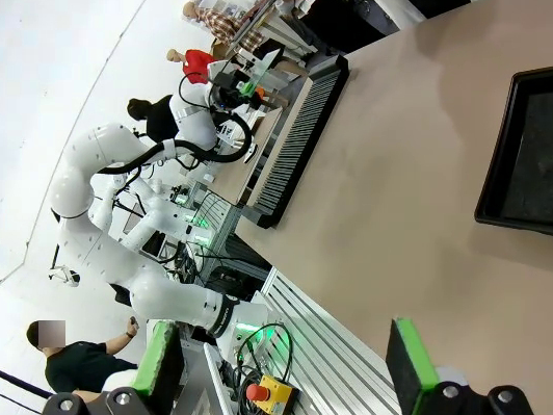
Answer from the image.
- Out of the surface at <127, 394> and the surface at <307, 176>, which is closer in?
(1) the surface at <127, 394> (2) the surface at <307, 176>
- 1
- How far from the camera would you say the surface at <514, 101> is?
(1) 35.4 cm (2) 74.9 cm
- 1
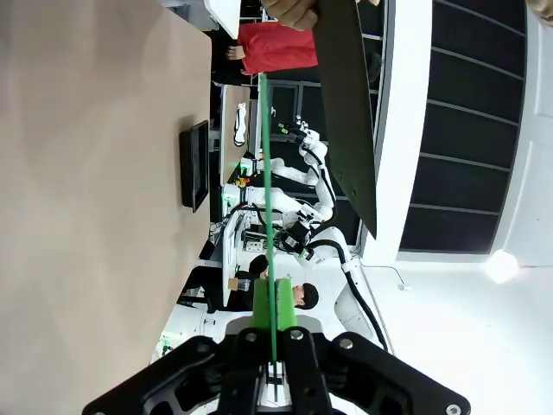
- Out of the surface at <500, 302> and the surface at <98, 28>, which is closer in?
(1) the surface at <500, 302> (2) the surface at <98, 28>
- 2
- How far from the camera would you say the surface at <406, 72> is?
(1) 190.9 cm (2) 385.3 cm
- 2
